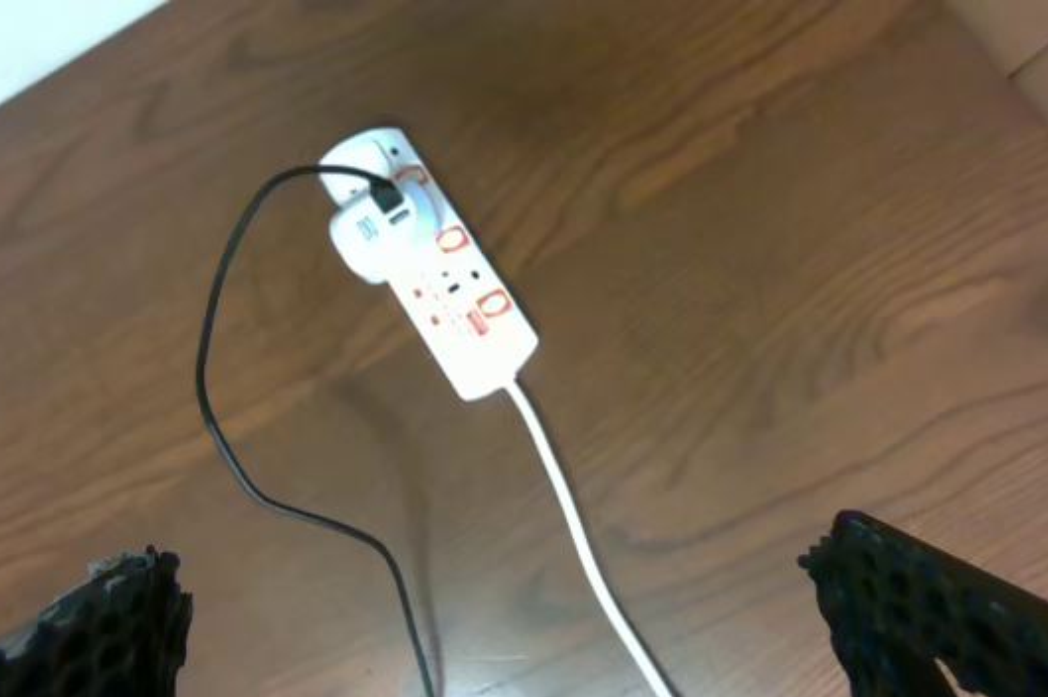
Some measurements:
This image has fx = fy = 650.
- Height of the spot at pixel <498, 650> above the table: 0.0 centimetres
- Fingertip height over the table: 34.7 centimetres
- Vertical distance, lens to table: 44.6 centimetres
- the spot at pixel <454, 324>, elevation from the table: 2.6 centimetres
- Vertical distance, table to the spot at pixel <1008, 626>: 37.7 centimetres
